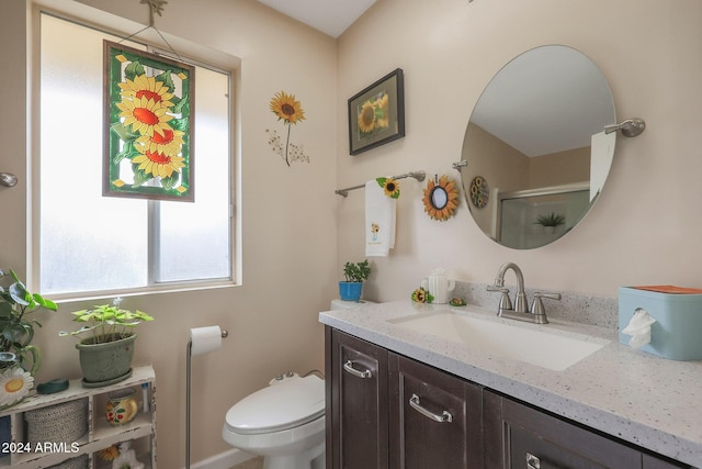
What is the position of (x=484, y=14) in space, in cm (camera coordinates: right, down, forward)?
(54, -89, 122)

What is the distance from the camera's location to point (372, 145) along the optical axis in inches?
67.4

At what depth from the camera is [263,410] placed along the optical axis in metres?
1.27

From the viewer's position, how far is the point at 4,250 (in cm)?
114

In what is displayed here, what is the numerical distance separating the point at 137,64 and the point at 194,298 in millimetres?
1187

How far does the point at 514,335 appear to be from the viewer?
3.20 ft

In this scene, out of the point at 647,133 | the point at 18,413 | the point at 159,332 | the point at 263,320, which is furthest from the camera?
the point at 263,320

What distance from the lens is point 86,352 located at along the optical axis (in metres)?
1.16

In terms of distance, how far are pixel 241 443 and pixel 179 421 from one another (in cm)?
54

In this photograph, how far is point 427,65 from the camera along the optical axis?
56.8 inches

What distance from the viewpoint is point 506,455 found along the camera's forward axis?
0.60m

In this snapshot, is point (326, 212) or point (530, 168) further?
point (326, 212)

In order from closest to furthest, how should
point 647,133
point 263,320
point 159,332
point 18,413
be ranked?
point 647,133 < point 18,413 < point 159,332 < point 263,320

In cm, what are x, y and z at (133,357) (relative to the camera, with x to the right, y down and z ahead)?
(-98, 55, 134)

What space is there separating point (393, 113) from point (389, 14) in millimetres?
572

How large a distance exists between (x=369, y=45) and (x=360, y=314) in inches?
61.8

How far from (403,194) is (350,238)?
51 cm

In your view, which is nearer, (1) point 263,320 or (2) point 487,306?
(2) point 487,306

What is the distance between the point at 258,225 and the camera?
1.72 m

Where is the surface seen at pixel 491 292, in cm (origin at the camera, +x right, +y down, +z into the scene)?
(55, 23, 117)

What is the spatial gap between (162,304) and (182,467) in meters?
0.81

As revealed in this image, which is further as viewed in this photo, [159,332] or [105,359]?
[159,332]

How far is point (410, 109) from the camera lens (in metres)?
1.52
